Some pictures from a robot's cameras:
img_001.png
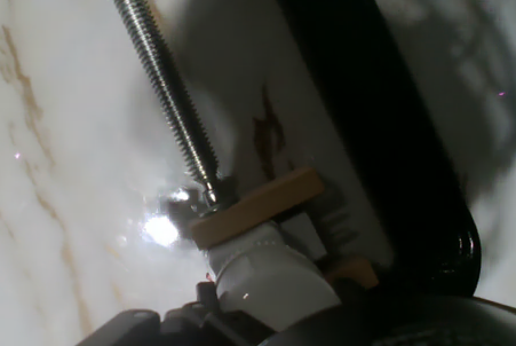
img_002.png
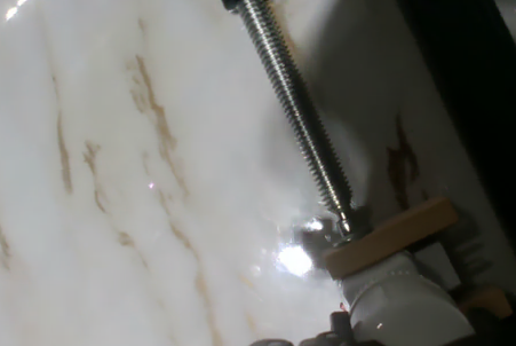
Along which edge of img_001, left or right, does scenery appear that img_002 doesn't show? Right
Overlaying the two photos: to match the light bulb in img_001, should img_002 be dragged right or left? Left
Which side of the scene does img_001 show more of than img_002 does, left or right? Right
